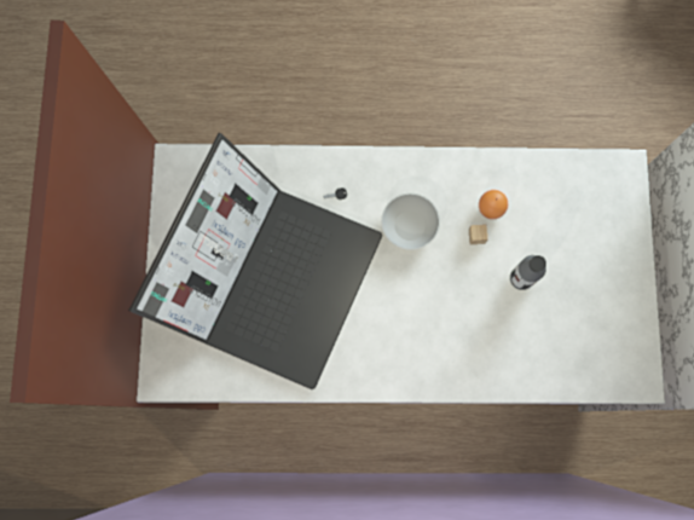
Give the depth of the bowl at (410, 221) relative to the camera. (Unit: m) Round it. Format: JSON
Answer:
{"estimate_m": 1.3}
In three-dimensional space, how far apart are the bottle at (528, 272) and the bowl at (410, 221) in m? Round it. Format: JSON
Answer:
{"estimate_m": 0.3}
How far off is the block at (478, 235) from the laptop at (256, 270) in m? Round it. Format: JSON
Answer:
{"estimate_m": 0.4}
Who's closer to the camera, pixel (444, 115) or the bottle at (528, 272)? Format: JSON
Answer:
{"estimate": "bottle at (528, 272)"}
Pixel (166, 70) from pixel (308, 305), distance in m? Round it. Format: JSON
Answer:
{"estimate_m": 1.3}
